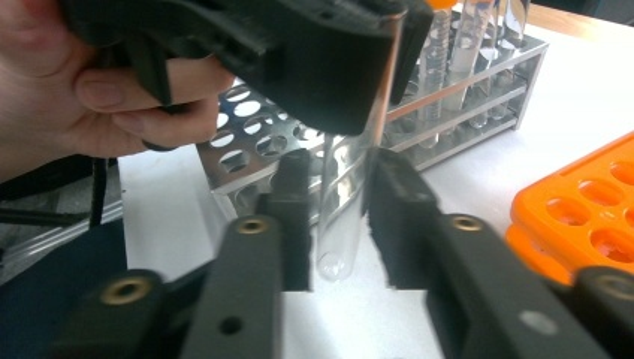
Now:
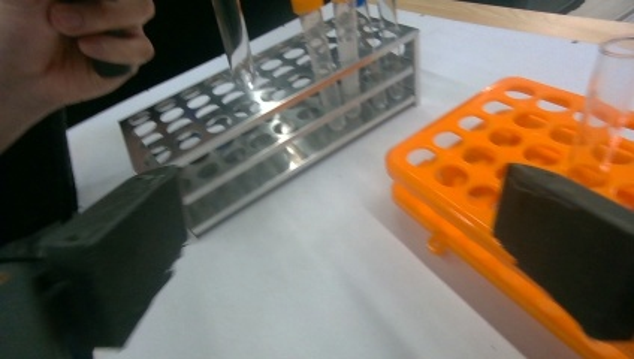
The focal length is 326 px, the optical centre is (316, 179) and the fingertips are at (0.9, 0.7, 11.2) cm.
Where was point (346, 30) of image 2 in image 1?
[468, 35]
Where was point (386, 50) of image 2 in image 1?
[505, 65]
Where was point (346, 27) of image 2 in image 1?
[469, 32]
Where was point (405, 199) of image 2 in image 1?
[521, 245]
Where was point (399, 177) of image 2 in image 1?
[530, 225]
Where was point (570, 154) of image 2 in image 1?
out of view
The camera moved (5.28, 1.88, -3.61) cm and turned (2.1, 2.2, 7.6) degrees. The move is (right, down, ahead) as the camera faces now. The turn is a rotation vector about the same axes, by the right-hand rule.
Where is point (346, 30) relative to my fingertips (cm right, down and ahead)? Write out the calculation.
In image 1: (468, 35)
Lens distortion: small
Corrected for the turn = (468, 35) rotated by (-2.1, -2.2, -7.6) degrees = (432, 34)
Parallax in x = 432 − 346 = 86 px
Pixels from centre = 432 − 316 = 116 px
Depth = (focal length × move right − pixels from centre × move ahead) ÷ parallax = (326 × 5.28 − 116 × (-3.61)) ÷ 86 = (1721.28 − (-418.76)) ÷ 86 = 2140.04 ÷ 86 = 24.9 cm
Right of the camera = (x − centre x) × depth ÷ focal length = (346 − 316) × 24.9 ÷ 326 = 2.3 cm
Down from the camera = (y − centre y) × depth ÷ focal length = (30 − 179) × 24.9 ÷ 326 = -11.4 cm
Offset = (right, down, depth) − fingertips = (2.3, -11.4, 24.9) − (0.9, 0.7, 11.2) = (1.4, -12.1, 13.7) cm
Would the fingertips close on that exact spot? no
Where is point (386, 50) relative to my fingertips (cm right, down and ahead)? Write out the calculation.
In image 1: (505, 65)
Lens distortion: small
Corrected for the turn = (505, 65) rotated by (-2.1, -2.2, -7.6) degrees = (471, 58)
Parallax in x = 471 − 386 = 85 px
Pixels from centre = 471 − 316 = 155 px
Depth = (focal length × move right − pixels from centre × move ahead) ÷ parallax = (326 × 5.28 − 155 × (-3.61)) ÷ 85 = (1721.28 − (-559.55)) ÷ 85 = 2280.83 ÷ 85 = 26.8 cm
Right of the camera = (x − centre x) × depth ÷ focal length = (386 − 316) × 26.8 ÷ 326 = 5.8 cm
Down from the camera = (y − centre y) × depth ÷ focal length = (50 − 179) × 26.8 ÷ 326 = -10.6 cm
Offset = (right, down, depth) − fingertips = (5.8, -10.6, 26.8) − (0.9, 0.7, 11.2) = (4.9, -11.3, 15.6) cm
Would the fingertips close on that exact spot? no
